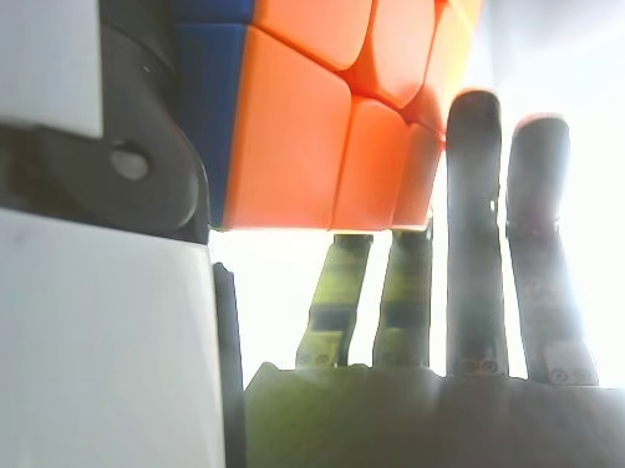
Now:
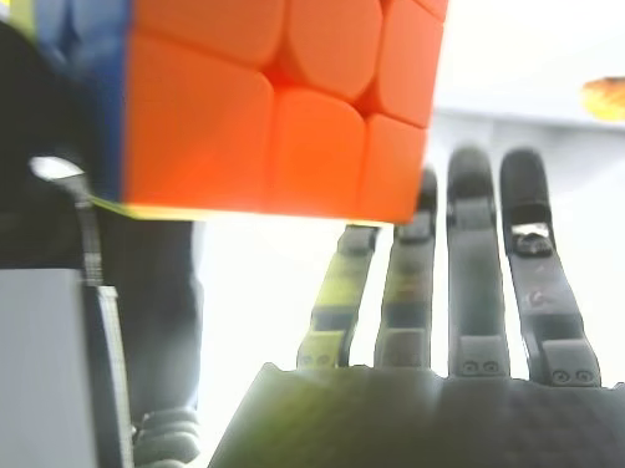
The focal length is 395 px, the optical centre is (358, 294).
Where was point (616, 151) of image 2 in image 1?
out of view
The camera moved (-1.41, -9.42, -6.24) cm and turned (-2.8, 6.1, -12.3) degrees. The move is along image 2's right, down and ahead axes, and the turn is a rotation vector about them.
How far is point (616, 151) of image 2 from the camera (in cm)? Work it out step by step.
In image 1: out of view, so can't triangulate
Depth by eye ≈ 36.1 cm
